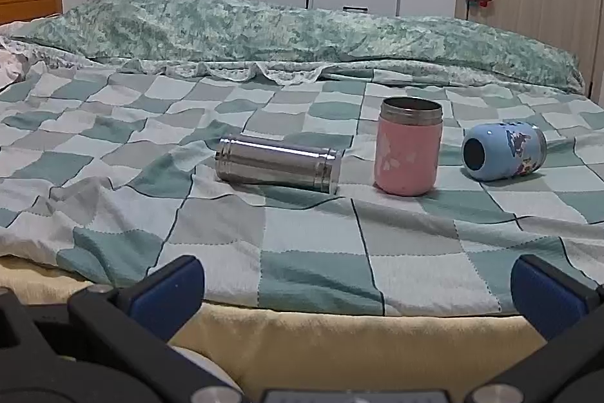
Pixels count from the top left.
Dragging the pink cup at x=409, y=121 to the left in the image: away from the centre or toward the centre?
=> toward the centre
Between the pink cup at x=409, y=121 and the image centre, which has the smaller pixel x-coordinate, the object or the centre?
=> the centre
